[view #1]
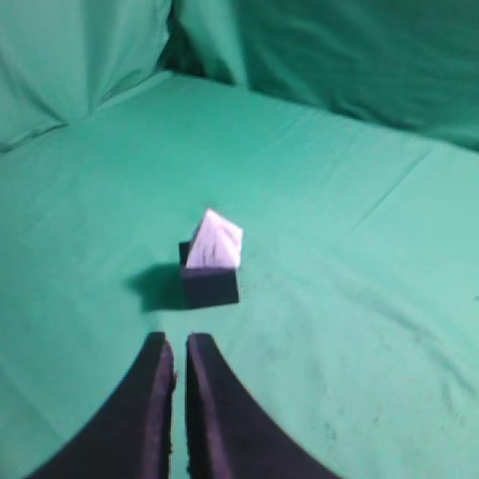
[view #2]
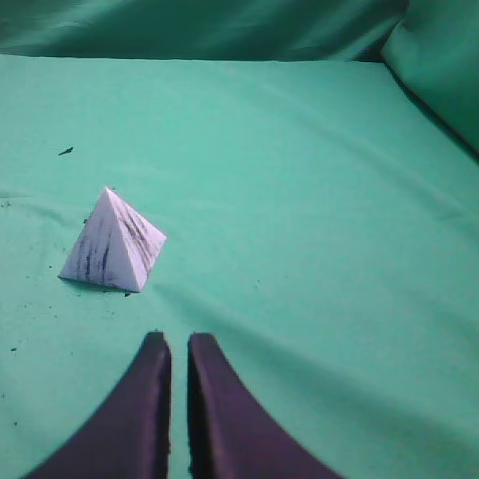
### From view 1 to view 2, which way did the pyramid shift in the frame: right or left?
left

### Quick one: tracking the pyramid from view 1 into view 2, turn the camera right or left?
left

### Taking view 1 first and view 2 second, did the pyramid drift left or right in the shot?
left

